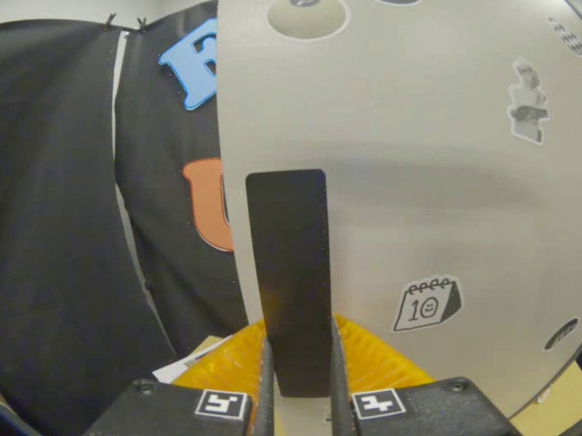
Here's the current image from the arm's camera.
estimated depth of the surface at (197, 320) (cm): 88
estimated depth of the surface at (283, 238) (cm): 12
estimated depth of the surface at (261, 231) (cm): 12
